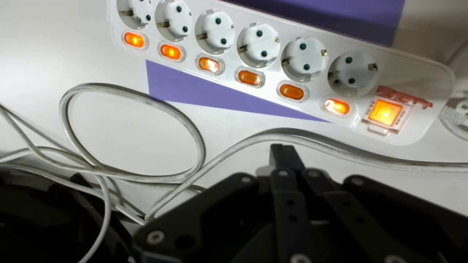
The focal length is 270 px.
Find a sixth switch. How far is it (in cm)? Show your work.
Pixel: (336, 106)
Endpoints: (324, 102), (349, 111)
Size in the image = √((349 - 324)² + (111 - 102)²) = 27 px
True size ≈ 2.3 cm
Depth = focal length × true size / size in the image = 270 × 2.3 / 27 = 23.0 cm
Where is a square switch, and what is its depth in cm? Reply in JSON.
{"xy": [385, 112], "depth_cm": 23.1}
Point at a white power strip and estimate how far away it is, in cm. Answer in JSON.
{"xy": [271, 78], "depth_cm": 24.9}
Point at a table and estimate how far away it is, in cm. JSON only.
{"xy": [36, 62], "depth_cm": 37.0}
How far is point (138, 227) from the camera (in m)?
0.454
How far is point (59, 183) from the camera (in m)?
0.454
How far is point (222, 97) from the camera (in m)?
0.312
